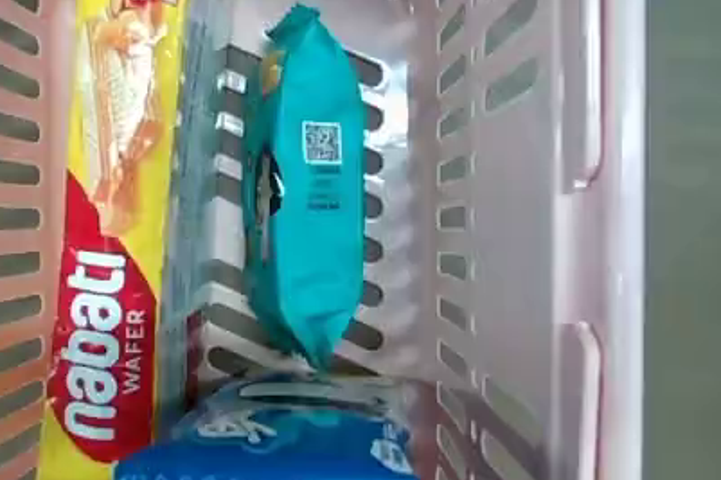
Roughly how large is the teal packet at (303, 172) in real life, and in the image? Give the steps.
Physical size ≈ 11.9 cm
Edges: (303, 6), (303, 353)
Size in the image = 353 - 6 = 347 px
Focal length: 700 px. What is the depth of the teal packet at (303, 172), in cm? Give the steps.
Distance = focal length × physical size / size in the image = 700 × 11.9 / 347 = 24.0 cm
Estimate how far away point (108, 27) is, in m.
0.192
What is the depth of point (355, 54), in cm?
28.6
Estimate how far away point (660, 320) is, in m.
0.287
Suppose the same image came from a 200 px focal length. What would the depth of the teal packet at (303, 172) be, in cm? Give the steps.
Distance = focal length × physical size / size in the image = 200 × 11.9 / 347 = 6.9 cm
